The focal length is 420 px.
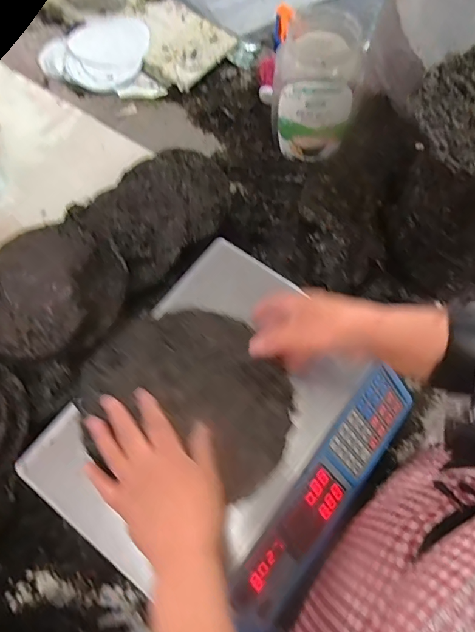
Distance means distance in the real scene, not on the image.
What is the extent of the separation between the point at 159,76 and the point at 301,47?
36.7 cm

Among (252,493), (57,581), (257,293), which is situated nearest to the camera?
(252,493)

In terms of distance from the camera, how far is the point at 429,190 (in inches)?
20.99

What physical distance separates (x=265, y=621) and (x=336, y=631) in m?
0.132

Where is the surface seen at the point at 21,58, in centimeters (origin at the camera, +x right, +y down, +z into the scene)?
(-46.7, -55.8, 91.8)

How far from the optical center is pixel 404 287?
695 millimetres

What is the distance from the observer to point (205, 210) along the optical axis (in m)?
0.717

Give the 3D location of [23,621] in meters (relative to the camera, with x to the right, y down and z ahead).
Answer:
(-0.259, 0.370, 0.513)

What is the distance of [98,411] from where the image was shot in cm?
41.3

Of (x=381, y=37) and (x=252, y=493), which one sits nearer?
(x=252, y=493)

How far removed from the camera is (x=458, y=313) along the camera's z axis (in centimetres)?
33.0

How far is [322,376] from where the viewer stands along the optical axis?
1.519 feet

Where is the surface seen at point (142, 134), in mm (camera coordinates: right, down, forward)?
(-190, -362, 847)

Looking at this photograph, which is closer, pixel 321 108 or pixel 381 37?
pixel 321 108

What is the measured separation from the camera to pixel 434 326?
323 millimetres

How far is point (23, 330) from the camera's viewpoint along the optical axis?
579mm

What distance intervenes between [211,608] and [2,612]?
0.391 meters

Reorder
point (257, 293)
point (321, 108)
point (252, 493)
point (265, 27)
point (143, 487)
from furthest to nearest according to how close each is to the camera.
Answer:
point (265, 27), point (321, 108), point (257, 293), point (252, 493), point (143, 487)

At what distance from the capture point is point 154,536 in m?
0.336

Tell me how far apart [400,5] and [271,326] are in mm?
605

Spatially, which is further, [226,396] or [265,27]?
[265,27]

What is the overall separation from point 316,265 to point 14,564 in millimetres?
574

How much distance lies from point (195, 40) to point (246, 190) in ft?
1.257
